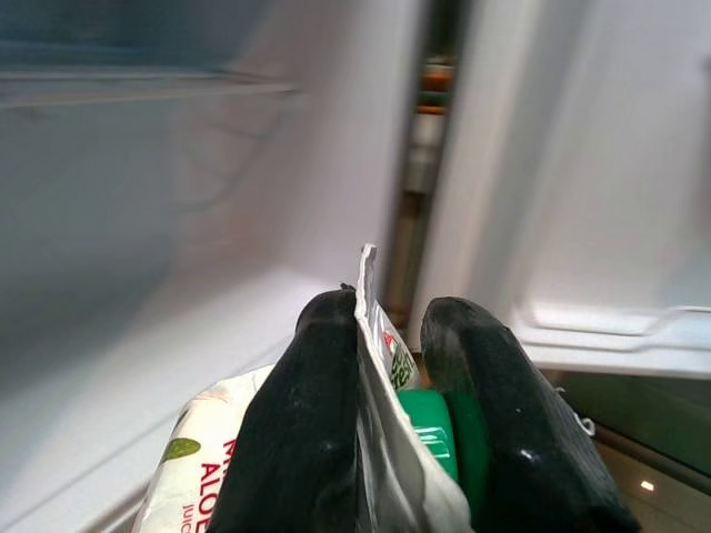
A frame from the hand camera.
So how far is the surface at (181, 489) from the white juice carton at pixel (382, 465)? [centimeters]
4.2 centimeters
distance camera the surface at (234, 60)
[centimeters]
38.4 centimeters
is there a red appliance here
no
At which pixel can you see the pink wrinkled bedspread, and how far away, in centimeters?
I don't see the pink wrinkled bedspread anywhere in the frame.
